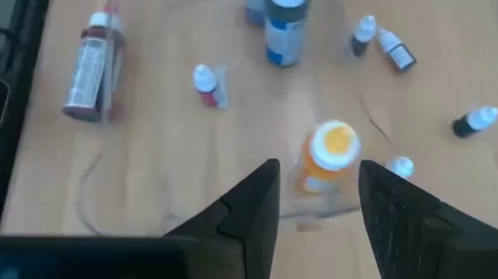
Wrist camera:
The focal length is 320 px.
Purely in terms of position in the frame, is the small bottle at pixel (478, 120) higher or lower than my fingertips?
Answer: higher
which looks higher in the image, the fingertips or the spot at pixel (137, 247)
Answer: the fingertips
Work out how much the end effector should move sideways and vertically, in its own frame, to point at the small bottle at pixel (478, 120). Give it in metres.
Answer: 0.148 m right and 0.033 m down
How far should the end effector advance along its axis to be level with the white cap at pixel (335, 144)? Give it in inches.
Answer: roughly 2.7 in
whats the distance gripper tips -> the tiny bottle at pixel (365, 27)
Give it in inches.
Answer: roughly 8.4 in
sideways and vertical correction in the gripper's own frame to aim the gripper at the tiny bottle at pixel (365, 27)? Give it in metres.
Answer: 0.056 m right and 0.039 m up
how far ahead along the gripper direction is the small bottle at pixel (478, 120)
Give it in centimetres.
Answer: roughly 15.5 cm
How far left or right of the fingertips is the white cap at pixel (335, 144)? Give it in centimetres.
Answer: 1.4 cm right
